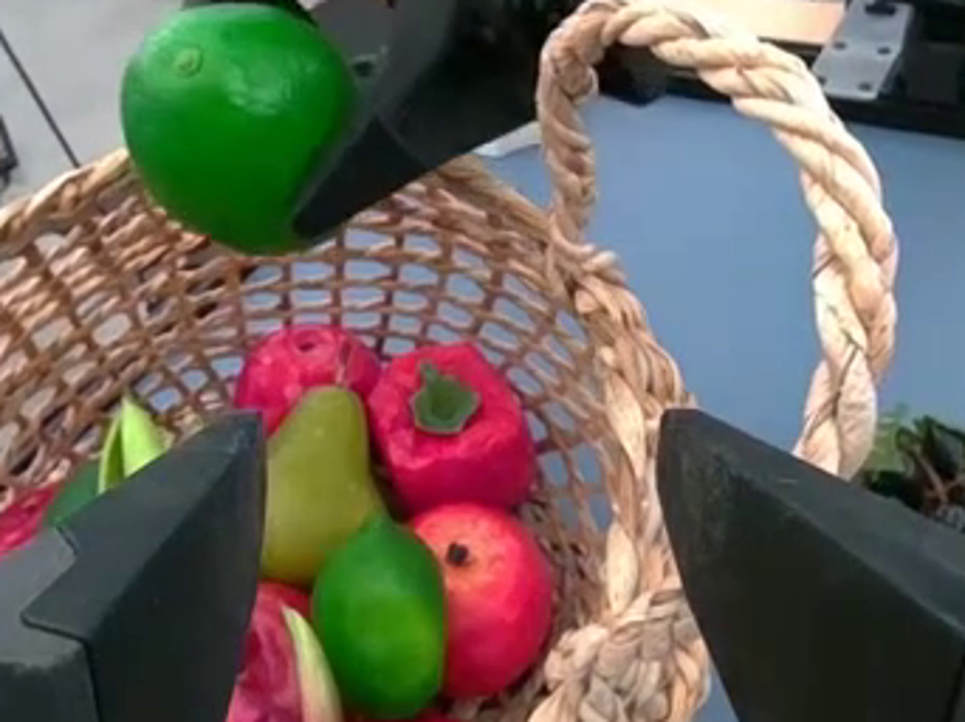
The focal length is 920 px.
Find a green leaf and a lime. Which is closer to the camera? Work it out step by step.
Green leaf: at (447, 401), depth ≈ 40.0 cm
Lime: at (235, 94), depth ≈ 22.7 cm
Comparison: 22.7 < 40.0
Closer: lime
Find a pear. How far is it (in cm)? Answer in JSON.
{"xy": [323, 503], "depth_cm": 38.1}
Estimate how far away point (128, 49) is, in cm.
307.3
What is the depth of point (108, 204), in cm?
34.3
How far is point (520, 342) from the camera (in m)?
0.42
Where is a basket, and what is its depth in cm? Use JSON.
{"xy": [83, 306], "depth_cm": 39.8}
